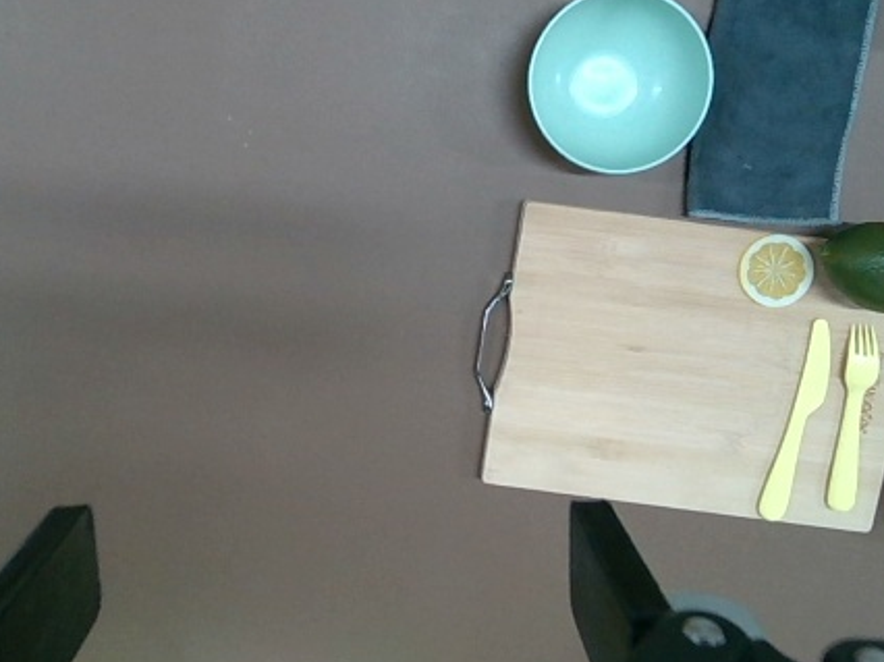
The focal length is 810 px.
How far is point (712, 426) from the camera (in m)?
0.649
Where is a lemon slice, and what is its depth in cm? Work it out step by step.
Location: (779, 260)
Edges: (739, 270), (812, 270)
Apparent size = 812 - 739 = 73 px
Real size ≈ 5.7 cm
Distance from the camera = focal length * real size / apparent size = 810 * 5.7 / 73 = 63.2 cm
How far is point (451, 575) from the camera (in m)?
0.680
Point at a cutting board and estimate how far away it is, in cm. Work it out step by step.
Location: (644, 391)
Edges: (684, 507), (724, 228)
Apparent size = sqrt((724 - 684)^2 + (507 - 228)^2) = 282 px
Real size ≈ 23.3 cm
Distance from the camera = focal length * real size / apparent size = 810 * 23.3 / 282 = 66.9 cm
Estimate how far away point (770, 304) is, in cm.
63.3
